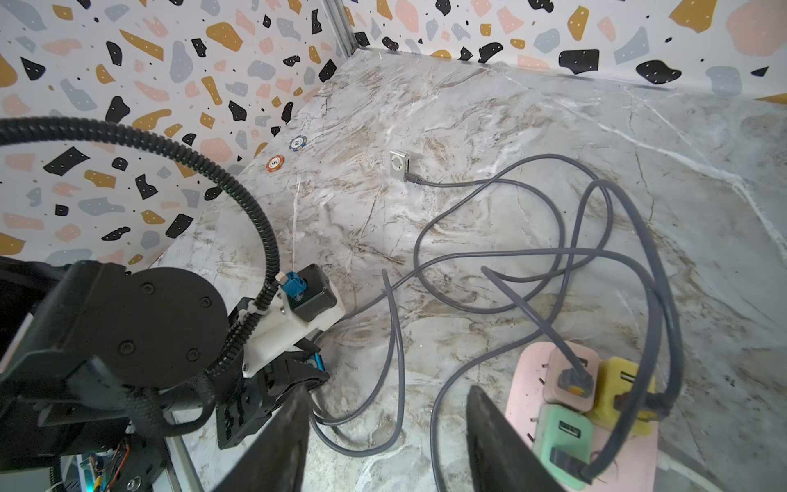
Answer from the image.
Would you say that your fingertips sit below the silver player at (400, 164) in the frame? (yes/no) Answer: yes
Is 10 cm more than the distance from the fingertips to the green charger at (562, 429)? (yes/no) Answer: no
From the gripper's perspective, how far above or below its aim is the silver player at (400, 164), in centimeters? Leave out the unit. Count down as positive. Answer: -0.3
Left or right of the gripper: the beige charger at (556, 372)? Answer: right
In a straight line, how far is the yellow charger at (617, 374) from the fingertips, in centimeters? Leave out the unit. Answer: 18.1
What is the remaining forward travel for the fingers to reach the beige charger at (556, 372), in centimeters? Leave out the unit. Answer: 7.8
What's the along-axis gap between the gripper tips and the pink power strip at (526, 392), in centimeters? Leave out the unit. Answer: 9.5
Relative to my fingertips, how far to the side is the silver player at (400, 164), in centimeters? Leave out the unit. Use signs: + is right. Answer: 1.5
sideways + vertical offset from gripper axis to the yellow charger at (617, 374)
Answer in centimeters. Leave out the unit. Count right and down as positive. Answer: [15.4, 6.8]
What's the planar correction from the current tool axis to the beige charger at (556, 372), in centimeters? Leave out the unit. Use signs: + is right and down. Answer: [12.1, 7.9]
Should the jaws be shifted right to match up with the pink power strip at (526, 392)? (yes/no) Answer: yes
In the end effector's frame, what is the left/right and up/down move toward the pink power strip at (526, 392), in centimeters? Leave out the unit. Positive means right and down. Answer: [11.6, 12.1]
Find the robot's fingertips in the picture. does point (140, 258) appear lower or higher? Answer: higher
